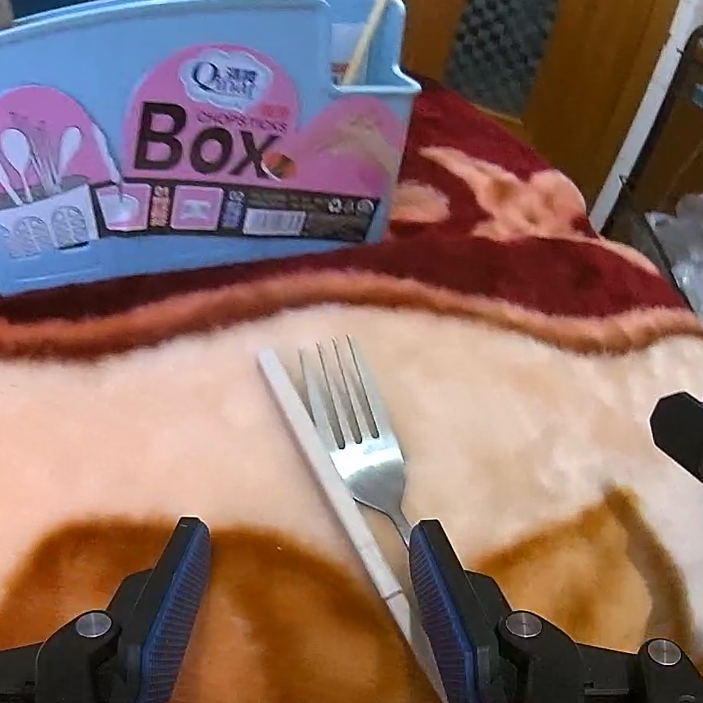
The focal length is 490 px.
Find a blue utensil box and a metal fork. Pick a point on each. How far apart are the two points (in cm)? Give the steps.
Blue utensil box: at (181, 127), depth ~ 14.6 cm
Metal fork: at (353, 423), depth ~ 15.1 cm
Difference in the image plane ~ 11.7 cm
Depth difference = 15.1 - 14.6 = 0.5 cm
Straight-line distance = sqrt(difference in the image plane**2 + depth difference**2) = sqrt(11.7**2 + 0.5**2) = 11.7 cm
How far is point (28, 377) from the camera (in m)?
0.148
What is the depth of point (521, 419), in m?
0.164
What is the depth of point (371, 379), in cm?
15.8
